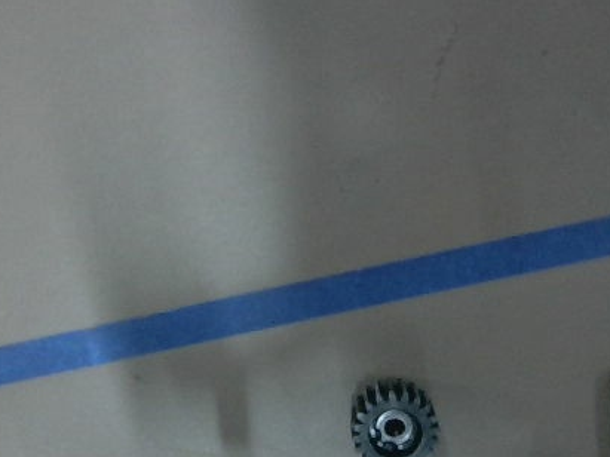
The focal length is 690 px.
What distance is pixel [294, 156] from the camera at in cm? Reply in plain English. -> The camera is 16.8 centimetres from pixel [294, 156].
Along the viewing direction, how far away is pixel [60, 266] in cm? Reply in plain English. -> About 17.4 centimetres from the camera.
What's the distance from my viewpoint to pixel [343, 208] in cm? Reply in plain English. -> About 16.9 centimetres.
